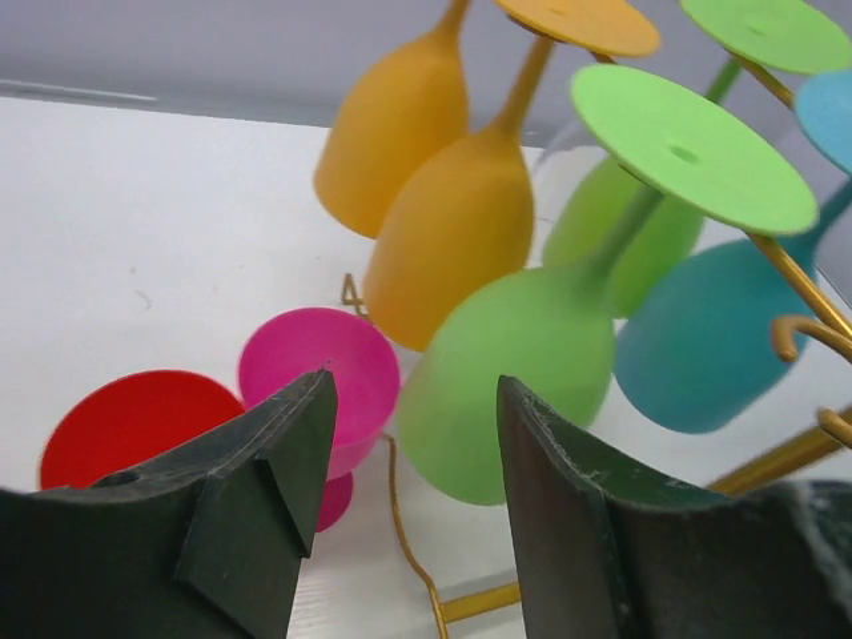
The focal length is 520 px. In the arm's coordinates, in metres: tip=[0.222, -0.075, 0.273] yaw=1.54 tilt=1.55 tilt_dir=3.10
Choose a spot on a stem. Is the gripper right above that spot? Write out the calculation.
Stem: at (510, 119)
Going straight down, the gripper lands at: (324, 580)
Gap right in the image ~ 0.031 m
Gap up in the image ~ 0.117 m
Image right, in the arm's axes = (cos(yaw), sin(yaw)) = (cos(1.54), sin(1.54)) = (0.031, 1.000)
Image up, in the arm's axes = (-sin(yaw), cos(yaw)) = (-1.000, 0.031)
Move = gap right * image right + gap up * image up = 0.031 * (0.031, 1.000) + 0.117 * (-1.000, 0.031) = (-0.116, 0.035) m
Target = tip + move = (0.222, -0.075) + (-0.116, 0.035) = (0.106, -0.040) m
Length of the move = sqrt((-0.116)**2 + 0.035**2) = 0.121 m
Lined up (within 0.02 m)? 0.121 >= 0.02, so no
